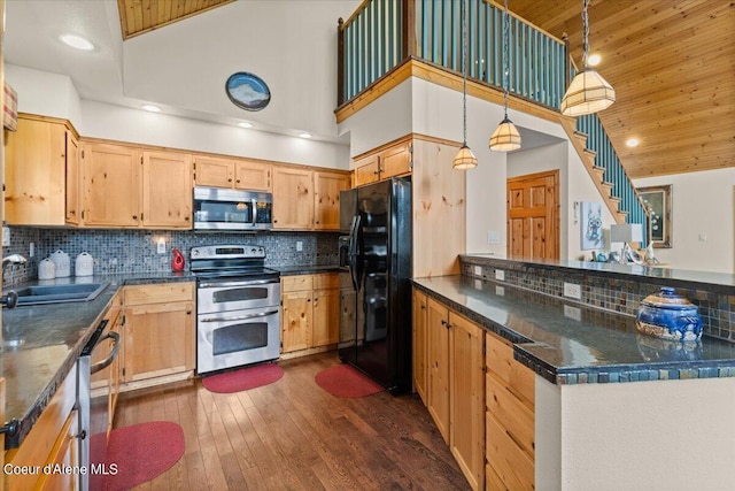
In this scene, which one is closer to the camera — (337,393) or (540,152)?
(337,393)

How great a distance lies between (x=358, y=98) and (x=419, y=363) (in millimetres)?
2754

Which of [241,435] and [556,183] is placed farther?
[556,183]

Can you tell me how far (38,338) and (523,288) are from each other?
2.50 metres

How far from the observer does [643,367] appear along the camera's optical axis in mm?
1019

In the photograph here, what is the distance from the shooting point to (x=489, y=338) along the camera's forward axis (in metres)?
1.56

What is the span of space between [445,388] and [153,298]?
2514 millimetres

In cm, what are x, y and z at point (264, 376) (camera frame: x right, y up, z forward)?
(-96, -123, 321)

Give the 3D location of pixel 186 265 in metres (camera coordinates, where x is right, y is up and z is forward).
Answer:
(-1.89, -0.20, 3.58)

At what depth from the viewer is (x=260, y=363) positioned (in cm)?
348

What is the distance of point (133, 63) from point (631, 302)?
13.2ft

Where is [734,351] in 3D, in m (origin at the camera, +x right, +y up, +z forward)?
(1.21, -0.35, 1.13)

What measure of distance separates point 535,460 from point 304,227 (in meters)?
3.32

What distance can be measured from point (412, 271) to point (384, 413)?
1123 millimetres

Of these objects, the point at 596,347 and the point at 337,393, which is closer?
the point at 596,347

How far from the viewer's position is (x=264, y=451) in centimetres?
211

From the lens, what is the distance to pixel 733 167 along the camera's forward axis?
5.94m

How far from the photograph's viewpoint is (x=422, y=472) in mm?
1919

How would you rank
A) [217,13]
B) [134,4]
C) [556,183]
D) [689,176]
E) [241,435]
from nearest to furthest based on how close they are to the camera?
1. [241,435]
2. [134,4]
3. [217,13]
4. [556,183]
5. [689,176]

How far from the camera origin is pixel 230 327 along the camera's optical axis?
327cm

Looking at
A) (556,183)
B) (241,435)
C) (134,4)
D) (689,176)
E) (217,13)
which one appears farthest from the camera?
(689,176)

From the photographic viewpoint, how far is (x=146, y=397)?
281cm

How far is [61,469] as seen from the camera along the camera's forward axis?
1060mm
